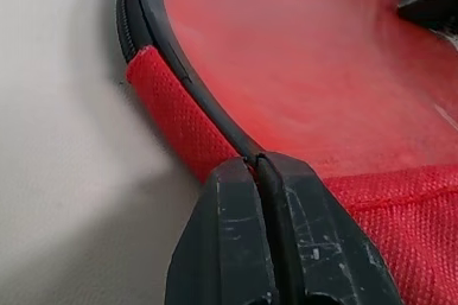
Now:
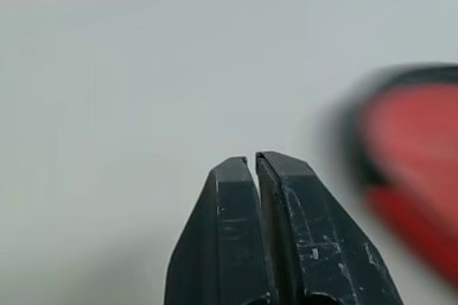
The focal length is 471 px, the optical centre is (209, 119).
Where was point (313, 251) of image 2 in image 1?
on the gripper
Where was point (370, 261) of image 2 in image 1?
on the gripper
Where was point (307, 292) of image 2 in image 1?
on the gripper
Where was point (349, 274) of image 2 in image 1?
on the gripper
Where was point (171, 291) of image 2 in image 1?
on the gripper
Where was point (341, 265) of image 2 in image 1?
on the gripper
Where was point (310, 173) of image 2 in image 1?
on the gripper
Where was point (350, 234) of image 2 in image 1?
on the gripper
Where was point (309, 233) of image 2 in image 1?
on the gripper
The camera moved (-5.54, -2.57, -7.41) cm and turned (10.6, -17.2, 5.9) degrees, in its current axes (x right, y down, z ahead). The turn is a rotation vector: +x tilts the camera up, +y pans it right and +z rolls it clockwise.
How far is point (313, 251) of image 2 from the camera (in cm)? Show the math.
In image 1: it moves with the camera, so can't triangulate
Depth by eye ≈ 6.7 cm
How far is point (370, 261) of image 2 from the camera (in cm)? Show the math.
In image 1: it moves with the camera, so can't triangulate
Depth by eye ≈ 6.6 cm
